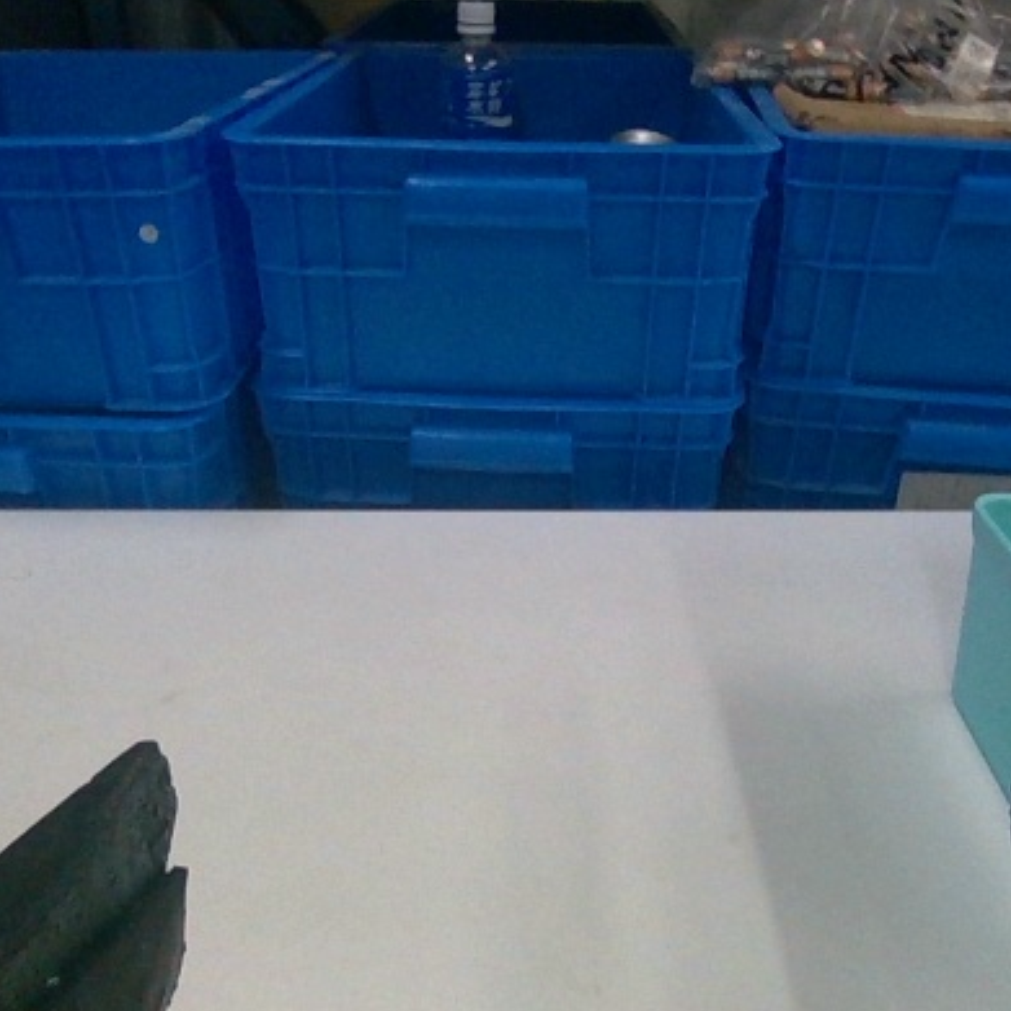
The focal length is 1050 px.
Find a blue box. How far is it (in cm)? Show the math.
Position in the image: (559, 262)
Endpoints: (253, 220), (752, 225)
Apparent size = sqrt((752 - 253)^2 + (225 - 220)^2) = 499 px
Real size ≈ 28.8 cm
Distance = focal length * real size / apparent size = 1050 * 28.8 / 499 = 60.6 cm
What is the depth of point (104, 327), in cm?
59.4
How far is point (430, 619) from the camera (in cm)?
54.2
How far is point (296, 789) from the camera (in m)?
0.437
